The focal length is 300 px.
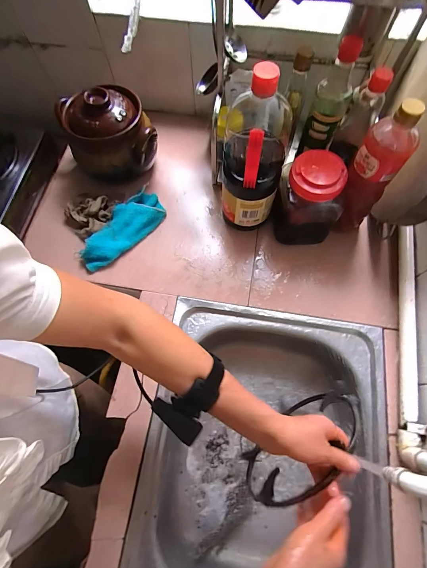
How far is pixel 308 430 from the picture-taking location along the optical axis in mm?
380

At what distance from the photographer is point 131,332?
326 mm

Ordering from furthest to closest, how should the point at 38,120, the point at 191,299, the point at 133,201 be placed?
the point at 38,120 → the point at 133,201 → the point at 191,299

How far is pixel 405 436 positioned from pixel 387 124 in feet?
1.596

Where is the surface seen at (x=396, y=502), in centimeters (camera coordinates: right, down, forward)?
(28.6, 34.2, 46.3)

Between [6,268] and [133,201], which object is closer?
[6,268]

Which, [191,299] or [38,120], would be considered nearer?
[191,299]

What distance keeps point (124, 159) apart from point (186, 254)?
0.789ft

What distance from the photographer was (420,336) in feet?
1.721

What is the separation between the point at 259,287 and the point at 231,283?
0.058m

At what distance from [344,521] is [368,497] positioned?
145 mm

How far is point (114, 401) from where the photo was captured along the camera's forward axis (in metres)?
0.520

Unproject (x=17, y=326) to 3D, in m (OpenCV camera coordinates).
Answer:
(-0.154, 0.033, 0.232)

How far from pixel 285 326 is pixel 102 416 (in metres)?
0.530

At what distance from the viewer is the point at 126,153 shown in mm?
626

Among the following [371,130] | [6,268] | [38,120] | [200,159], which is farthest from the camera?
[38,120]

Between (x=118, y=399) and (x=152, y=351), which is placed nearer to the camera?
(x=152, y=351)

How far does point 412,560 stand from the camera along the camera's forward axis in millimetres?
439

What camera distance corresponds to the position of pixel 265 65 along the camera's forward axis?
1.274 feet

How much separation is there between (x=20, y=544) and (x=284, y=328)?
500mm

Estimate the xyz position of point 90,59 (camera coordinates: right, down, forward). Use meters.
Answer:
(-0.291, -0.532, 0.700)

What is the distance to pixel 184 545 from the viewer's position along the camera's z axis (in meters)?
0.513

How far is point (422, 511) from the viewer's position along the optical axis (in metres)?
0.450
